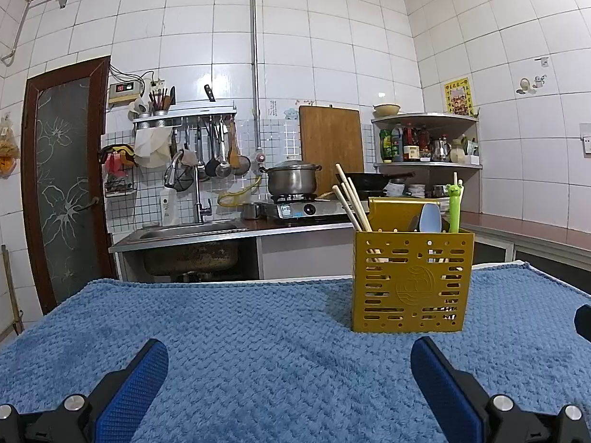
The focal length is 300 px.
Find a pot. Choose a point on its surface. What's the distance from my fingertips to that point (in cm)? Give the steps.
Where the fingertips would meet: pixel (287, 335), depth ≈ 13.1 cm
Pot: pixel (291, 179), depth ≈ 138.3 cm
Ahead = object depth - fingertip depth = 138.3 - 13.1 = 125.2 cm
Right of the fingertips ≈ 2.0 cm
Down from the fingertips ≈ -41.4 cm
Total distance = sqrt(ahead^2 + right^2 + down^2) = sqrt(125.2^2 + 2.0^2 + (-41.4)^2) = 131.9 cm
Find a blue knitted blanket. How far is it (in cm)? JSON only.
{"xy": [269, 383], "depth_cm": 27.0}
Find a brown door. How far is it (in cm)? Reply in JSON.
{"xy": [64, 173], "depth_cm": 137.7}
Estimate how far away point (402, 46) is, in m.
1.812
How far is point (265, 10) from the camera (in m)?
1.470
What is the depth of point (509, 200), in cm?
141.3
